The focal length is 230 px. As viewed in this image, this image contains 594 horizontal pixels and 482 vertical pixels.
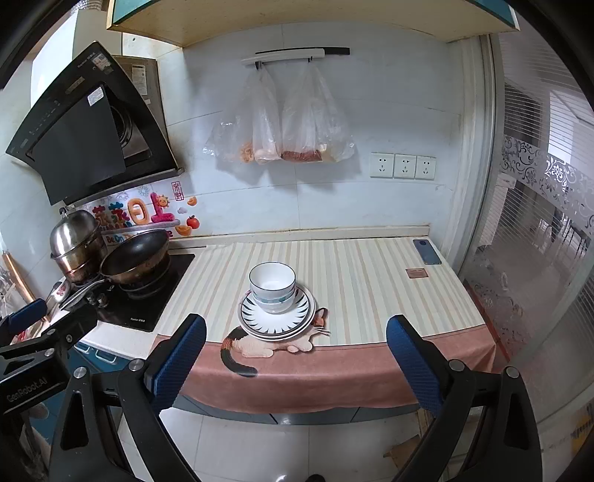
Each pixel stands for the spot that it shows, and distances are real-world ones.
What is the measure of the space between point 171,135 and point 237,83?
30.7 cm

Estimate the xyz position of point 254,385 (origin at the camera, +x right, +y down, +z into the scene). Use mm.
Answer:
(-102, 327, 477)

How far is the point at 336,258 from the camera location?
81.0cm

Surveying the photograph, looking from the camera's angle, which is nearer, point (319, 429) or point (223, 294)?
point (223, 294)

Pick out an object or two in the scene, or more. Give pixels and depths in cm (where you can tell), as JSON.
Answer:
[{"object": "striped counter mat", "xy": [356, 282], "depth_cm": 70.3}, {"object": "glass door", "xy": [538, 260]}]

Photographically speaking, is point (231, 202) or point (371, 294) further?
point (231, 202)

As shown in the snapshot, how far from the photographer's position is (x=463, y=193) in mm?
638

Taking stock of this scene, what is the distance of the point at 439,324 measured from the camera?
52.3 cm

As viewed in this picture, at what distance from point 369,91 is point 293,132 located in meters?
0.298

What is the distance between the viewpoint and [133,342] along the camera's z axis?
0.528 metres

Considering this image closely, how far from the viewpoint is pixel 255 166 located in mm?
759

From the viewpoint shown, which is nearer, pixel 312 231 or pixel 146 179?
pixel 146 179

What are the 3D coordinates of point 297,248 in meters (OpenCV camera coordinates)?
(0.005, -0.002, 0.875)

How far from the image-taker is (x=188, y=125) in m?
0.659

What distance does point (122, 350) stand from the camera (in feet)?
1.636

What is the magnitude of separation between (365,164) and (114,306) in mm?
1066

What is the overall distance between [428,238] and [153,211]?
1197mm

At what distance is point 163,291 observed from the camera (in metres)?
0.712
